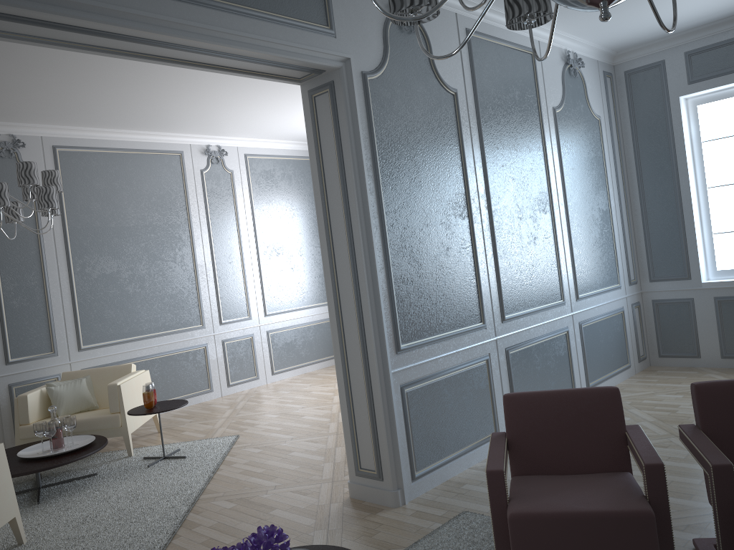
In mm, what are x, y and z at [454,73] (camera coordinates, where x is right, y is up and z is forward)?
(526, 1142, 3806)

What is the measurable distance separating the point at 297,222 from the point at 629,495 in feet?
19.3

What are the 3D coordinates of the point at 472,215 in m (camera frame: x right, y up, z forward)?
(0.63, 0.29, 3.79)

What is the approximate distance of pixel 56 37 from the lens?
2340mm

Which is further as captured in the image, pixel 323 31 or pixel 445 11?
pixel 445 11

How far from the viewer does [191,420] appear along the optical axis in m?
5.68

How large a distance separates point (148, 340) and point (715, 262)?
5.14m

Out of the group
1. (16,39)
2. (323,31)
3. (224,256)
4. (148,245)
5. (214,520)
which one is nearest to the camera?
(16,39)

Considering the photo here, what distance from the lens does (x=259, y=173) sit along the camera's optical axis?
7.24m

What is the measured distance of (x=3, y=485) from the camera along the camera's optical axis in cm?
316

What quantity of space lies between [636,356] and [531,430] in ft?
10.9

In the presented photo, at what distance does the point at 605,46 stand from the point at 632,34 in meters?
0.28

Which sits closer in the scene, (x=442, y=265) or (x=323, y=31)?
(x=323, y=31)

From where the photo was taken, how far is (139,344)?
605 centimetres

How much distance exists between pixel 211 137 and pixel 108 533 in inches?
176

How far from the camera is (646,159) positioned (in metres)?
5.45

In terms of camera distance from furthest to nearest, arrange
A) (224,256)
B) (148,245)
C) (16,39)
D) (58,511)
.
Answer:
(224,256) → (148,245) → (58,511) → (16,39)

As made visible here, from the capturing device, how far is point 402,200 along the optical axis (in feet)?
11.0

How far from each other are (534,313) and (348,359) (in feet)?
5.06

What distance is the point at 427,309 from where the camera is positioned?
343 centimetres

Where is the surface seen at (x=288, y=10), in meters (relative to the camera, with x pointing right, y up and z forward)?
(-0.36, 1.15, 2.89)

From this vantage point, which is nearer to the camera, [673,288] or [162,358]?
[673,288]

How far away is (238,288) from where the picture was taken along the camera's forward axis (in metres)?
6.90
